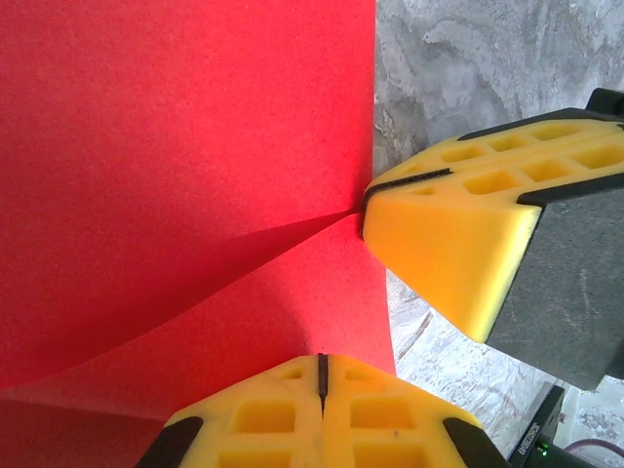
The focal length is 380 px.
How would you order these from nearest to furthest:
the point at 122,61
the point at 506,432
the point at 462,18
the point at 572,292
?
the point at 122,61 < the point at 572,292 < the point at 462,18 < the point at 506,432

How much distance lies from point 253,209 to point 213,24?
3.5 centimetres

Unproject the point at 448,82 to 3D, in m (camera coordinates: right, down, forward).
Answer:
(0.044, -0.050, 0.126)

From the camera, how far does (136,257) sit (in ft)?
0.212

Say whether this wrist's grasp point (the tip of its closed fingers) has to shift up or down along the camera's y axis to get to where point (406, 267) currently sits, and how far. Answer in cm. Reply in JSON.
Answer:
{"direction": "up", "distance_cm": 2.7}

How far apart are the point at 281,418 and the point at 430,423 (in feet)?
0.091

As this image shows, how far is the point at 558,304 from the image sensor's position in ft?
0.264

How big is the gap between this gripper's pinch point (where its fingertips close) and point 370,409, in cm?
2.3

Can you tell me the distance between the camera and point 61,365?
0.060m

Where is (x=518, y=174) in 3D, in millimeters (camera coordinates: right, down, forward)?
(45, -14, 85)

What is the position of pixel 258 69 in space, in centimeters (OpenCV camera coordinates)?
(-1.1, -3.2, 7.5)

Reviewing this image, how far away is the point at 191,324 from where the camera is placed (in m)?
0.076

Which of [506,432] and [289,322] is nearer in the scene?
[289,322]

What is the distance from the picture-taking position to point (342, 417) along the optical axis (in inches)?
2.52

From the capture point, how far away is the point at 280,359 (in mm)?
95

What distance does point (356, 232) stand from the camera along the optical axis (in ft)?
0.349

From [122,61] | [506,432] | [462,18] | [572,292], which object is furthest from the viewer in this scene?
[506,432]

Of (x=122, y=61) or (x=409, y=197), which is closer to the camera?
(x=122, y=61)

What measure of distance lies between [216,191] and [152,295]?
0.073 ft

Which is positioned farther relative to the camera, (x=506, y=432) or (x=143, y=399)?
(x=506, y=432)

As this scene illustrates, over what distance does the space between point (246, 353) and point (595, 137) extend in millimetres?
97

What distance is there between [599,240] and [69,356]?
0.097 m

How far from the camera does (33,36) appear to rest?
0.050 m

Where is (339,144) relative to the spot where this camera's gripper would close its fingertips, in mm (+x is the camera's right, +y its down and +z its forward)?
(4, -57, 2)

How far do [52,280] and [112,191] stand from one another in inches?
0.62

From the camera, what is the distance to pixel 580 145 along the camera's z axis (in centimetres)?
8.9

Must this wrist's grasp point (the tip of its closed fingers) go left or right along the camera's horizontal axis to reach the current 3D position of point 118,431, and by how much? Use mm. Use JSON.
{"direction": "left", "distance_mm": 38}
